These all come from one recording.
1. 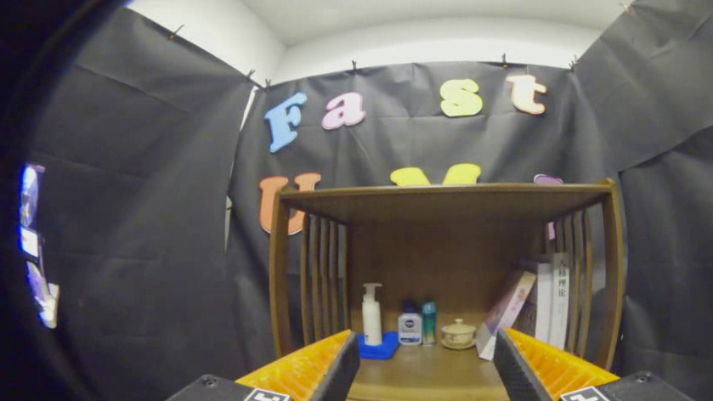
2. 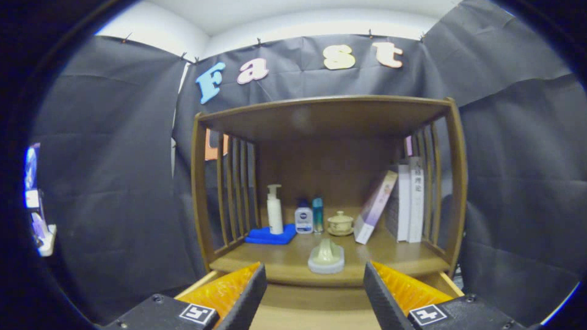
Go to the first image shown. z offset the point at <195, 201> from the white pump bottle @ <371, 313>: 36.1 centimetres
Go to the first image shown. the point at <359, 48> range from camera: 157.7 centimetres
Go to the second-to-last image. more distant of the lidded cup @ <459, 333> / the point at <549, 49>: The point at <549, 49>
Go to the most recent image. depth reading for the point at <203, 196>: 42.1 centimetres
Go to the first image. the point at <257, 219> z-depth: 119.4 centimetres
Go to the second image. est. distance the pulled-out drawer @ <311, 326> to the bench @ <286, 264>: 17.2 centimetres
